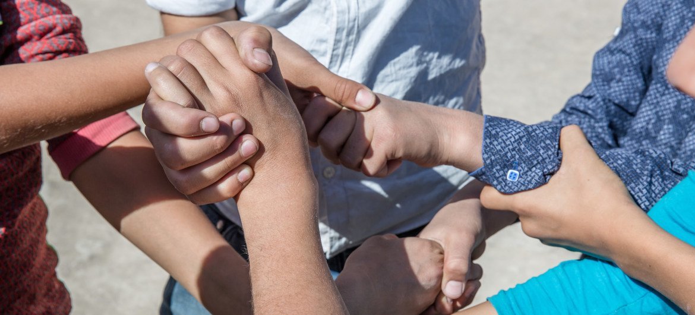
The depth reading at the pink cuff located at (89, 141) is 90.6cm.
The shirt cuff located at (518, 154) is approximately 6.2cm in width.
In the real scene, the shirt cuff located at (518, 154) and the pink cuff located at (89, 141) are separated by 37.0cm, point to point.
